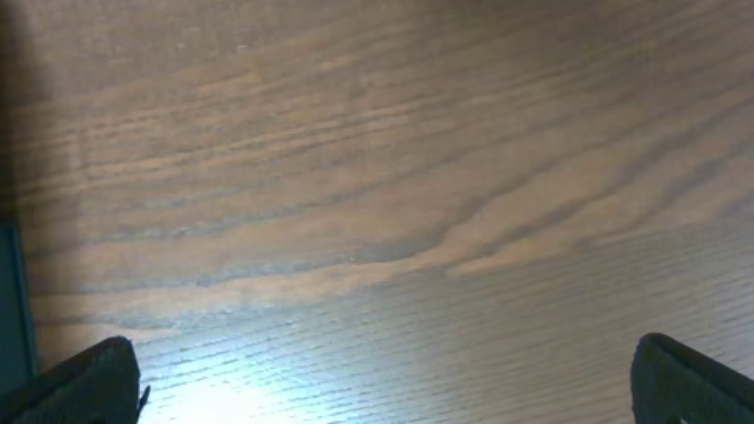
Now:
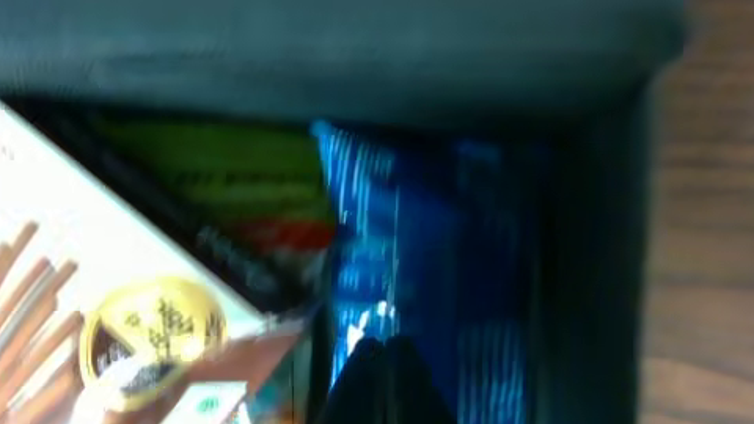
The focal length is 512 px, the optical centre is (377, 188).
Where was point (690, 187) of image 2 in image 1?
[32, 204]
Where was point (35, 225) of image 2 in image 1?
out of view
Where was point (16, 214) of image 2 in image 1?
out of view
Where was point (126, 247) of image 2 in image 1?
out of view
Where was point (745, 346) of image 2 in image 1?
[79, 277]
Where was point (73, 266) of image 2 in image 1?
out of view
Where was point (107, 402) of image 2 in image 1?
out of view
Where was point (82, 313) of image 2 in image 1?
out of view
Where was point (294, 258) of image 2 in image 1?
out of view
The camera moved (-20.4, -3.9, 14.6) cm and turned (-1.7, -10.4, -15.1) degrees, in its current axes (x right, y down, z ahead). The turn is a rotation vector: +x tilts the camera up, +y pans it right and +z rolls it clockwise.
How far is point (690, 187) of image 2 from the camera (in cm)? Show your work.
Match in image 1: (32, 204)
Lens distortion: small
Without the rotation = (32, 204) rotated by (1.7, 10.4, 15.1) degrees = (161, 118)
Parallax in x = 161 - 690 = -529 px
Pixels from centre = 161 - 377 = -216 px
Depth = (focal length · move right - pixels from centre · move ahead) / parallax = (512 · (-20.4) - (-216) · 14.6) / (-529) = (-10444.8 - (-3153.6)) / (-529) = -7291.2 / (-529) = 13.8 cm
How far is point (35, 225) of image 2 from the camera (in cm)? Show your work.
Match in image 1: out of view, so can't triangulate
Estimated depth ≈ 10.3 cm
